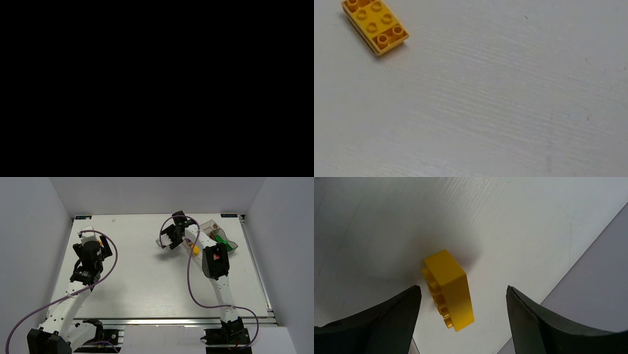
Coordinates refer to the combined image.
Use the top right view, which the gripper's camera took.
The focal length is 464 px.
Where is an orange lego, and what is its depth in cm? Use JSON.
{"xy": [375, 20], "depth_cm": 41.4}
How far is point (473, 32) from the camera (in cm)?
43.6
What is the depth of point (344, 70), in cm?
41.6
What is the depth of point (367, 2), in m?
0.421
